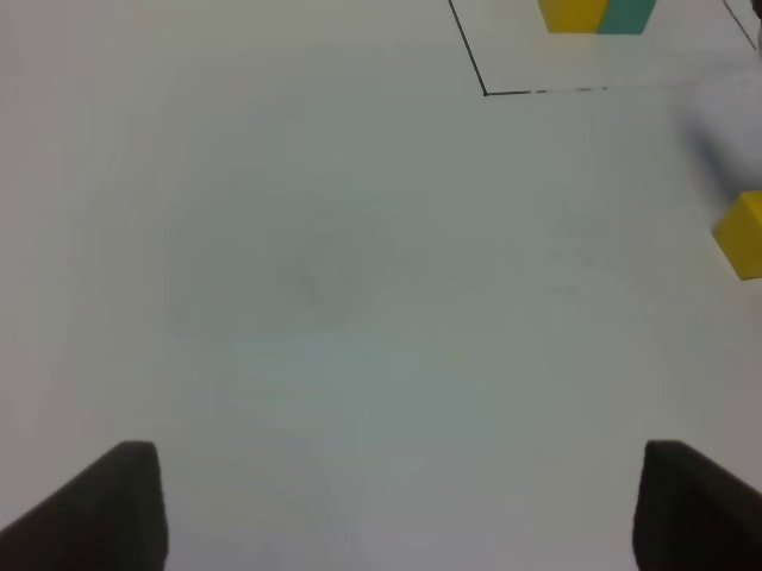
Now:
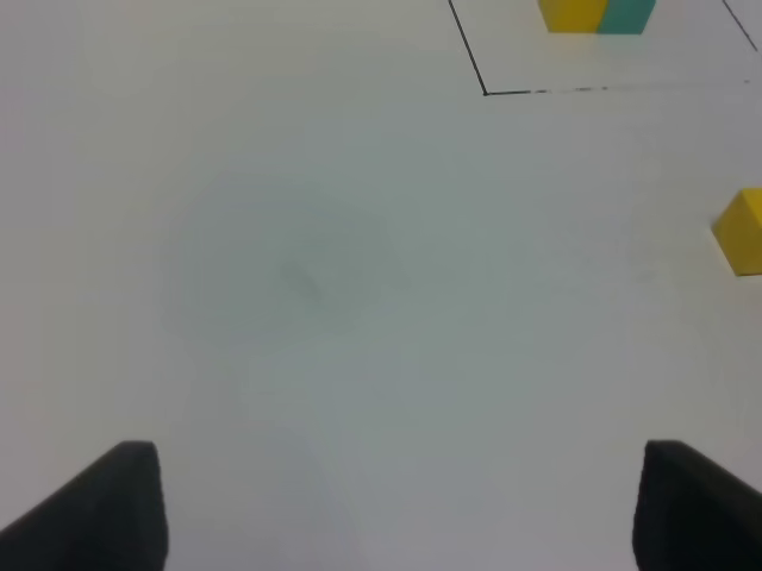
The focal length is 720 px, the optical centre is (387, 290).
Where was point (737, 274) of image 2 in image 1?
[741, 278]
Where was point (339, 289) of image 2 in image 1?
[339, 290]
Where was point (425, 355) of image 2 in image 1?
[425, 356]
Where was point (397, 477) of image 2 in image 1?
[397, 479]
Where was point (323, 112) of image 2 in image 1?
[322, 113]
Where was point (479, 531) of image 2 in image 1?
[479, 533]
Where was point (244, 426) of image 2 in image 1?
[244, 428]
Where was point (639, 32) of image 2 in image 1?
[639, 32]
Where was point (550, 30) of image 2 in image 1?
[550, 30]
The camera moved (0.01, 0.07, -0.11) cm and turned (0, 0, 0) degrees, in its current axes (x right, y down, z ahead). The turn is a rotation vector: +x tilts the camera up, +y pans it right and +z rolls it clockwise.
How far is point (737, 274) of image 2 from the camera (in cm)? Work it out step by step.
Same point in image 1: (741, 278)
Lens distortion: small
Without the rotation = (741, 278) rotated by (0, 0, 0) degrees = (741, 278)
Shift in x = 741 - 737 = 4 px, too small to triangulate
Depth by eye ≈ 44.3 cm
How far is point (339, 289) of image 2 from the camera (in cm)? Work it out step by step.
Same point in image 1: (339, 290)
Lens distortion: small
Without the rotation = (339, 290) rotated by (0, 0, 0) degrees = (339, 290)
Shift in y = 290 - 289 = 1 px, too small to triangulate
Depth by eye ≈ 40.8 cm
